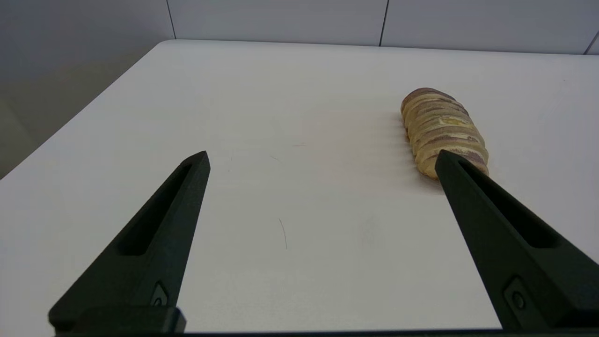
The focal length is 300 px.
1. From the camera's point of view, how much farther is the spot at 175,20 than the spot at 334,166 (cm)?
25.1 centimetres
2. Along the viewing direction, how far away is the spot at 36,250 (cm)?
22.9 centimetres
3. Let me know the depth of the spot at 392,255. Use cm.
23.5 centimetres
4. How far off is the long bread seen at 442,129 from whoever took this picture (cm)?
29.3 centimetres
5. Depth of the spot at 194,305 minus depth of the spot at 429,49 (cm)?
-39.0 centimetres
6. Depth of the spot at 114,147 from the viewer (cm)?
32.8 centimetres
